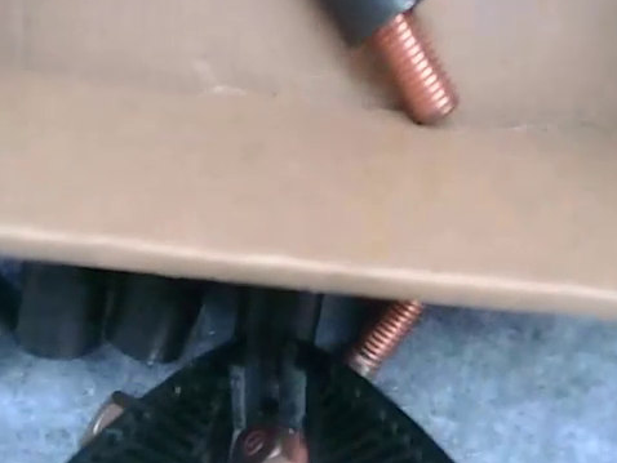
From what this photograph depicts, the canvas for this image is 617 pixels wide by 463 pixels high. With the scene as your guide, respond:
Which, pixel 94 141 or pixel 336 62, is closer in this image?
pixel 94 141

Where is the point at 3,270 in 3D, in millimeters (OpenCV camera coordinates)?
(-71, 9, 135)

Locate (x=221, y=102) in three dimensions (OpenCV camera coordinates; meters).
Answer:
(-0.017, -0.025, 0.114)

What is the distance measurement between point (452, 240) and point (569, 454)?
91 millimetres

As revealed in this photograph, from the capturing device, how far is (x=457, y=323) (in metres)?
0.134

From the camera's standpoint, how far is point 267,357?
119 mm

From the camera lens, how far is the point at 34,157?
90mm

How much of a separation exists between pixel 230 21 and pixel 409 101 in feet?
0.128

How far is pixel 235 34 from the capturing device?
117mm

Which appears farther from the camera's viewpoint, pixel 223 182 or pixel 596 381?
pixel 596 381

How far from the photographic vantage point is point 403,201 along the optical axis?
0.293 feet

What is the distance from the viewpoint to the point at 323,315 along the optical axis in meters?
0.135

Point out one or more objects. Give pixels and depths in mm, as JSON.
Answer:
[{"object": "copper bolt", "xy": [262, 452], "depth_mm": 113}]

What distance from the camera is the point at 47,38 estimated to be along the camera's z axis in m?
0.119

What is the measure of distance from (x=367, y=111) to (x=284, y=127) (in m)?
0.020

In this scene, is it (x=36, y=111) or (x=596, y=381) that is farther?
(x=596, y=381)

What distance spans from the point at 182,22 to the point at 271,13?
0.018 metres

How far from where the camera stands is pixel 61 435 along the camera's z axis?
147mm
